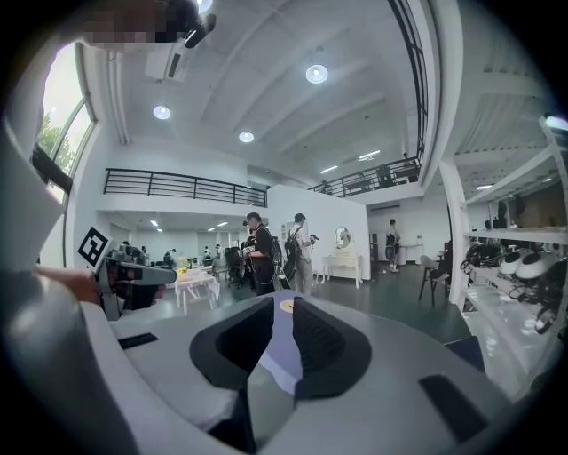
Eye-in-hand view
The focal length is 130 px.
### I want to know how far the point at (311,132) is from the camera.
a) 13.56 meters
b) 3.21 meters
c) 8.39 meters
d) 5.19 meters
d)

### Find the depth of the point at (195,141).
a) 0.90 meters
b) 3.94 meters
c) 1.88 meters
b)

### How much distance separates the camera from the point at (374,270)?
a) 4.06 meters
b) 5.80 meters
a)

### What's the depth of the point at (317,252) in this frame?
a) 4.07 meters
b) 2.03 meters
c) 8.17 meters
a)

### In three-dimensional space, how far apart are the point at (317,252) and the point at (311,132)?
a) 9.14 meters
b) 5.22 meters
b)

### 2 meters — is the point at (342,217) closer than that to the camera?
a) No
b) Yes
a)

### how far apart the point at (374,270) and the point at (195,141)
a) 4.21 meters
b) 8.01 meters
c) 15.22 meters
b)

